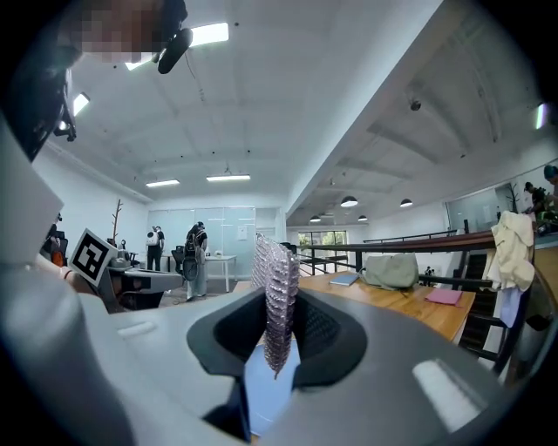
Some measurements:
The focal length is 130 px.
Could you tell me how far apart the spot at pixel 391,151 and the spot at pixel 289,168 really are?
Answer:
Straight-line distance, the spot at pixel 391,151 to the spot at pixel 289,168: 3292 millimetres.
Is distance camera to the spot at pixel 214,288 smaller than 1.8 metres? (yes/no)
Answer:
no
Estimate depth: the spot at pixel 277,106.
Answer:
Along the camera's viewing axis, the spot at pixel 277,106 is 2151 millimetres out.
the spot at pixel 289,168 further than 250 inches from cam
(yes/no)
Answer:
no
